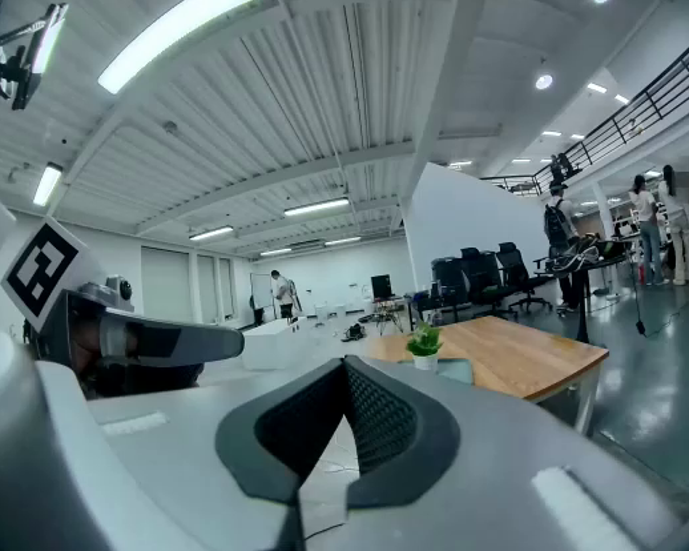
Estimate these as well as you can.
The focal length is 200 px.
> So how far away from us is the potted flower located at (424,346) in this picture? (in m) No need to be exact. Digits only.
0.78
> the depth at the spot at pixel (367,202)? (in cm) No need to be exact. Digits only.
427
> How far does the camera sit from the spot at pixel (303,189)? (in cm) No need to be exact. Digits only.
333
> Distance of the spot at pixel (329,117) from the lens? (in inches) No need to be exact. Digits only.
70
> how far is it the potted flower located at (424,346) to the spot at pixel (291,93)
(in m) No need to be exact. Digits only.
2.20
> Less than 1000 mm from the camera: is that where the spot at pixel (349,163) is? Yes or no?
no
